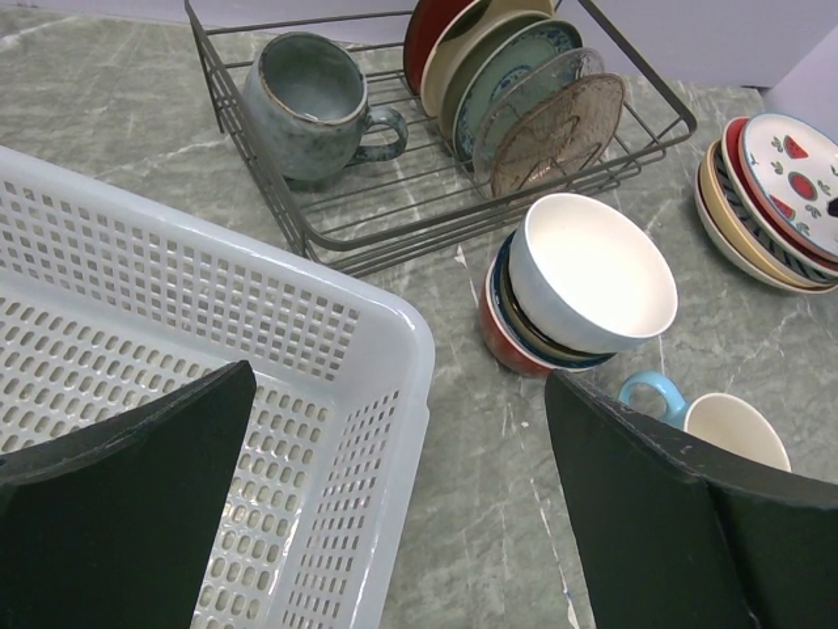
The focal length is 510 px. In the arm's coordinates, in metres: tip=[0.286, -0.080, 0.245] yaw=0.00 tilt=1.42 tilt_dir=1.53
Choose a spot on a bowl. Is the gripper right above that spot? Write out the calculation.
Bowl: pixel (592, 278)
Where the gripper would land: (314, 506)
Offset right in the picture ≈ 0.172 m
Offset up in the picture ≈ 0.153 m
Picture right, in the arm's axes = (cos(yaw), sin(yaw)) = (cos(0.00), sin(0.00)) = (1.000, 0.000)
Picture up, in the arm's axes = (-sin(yaw), cos(yaw)) = (0.000, 1.000)
Move = offset right × picture right + offset up × picture up = 0.172 × (1.000, 0.000) + 0.153 × (0.000, 1.000) = (0.172, 0.153) m
Target = tip + move = (0.286, -0.080) + (0.172, 0.153) = (0.458, 0.073) m
Length of the move = √(0.172² + 0.153²) = 0.230 m
Lined up (within 0.02 m)? 0.230 ≥ 0.02, so no
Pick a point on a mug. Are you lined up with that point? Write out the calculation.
Mug: pixel (723, 419)
Where the gripper would land: (314, 506)
Offset right in the picture ≈ 0.277 m
Offset up in the picture ≈ 0.065 m
Picture right, in the arm's axes = (cos(yaw), sin(yaw)) = (cos(0.00), sin(0.00)) = (1.000, 0.000)
Picture up, in the arm's axes = (-sin(yaw), cos(yaw)) = (0.000, 1.000)
Move = offset right × picture right + offset up × picture up = 0.277 × (1.000, 0.000) + 0.065 × (0.000, 1.000) = (0.277, 0.065) m
Target = tip + move = (0.286, -0.080) + (0.277, 0.065) = (0.563, -0.015) m
Length of the move = √(0.277² + 0.065²) = 0.285 m
Lined up (within 0.02 m)? 0.285 ≥ 0.02, so no
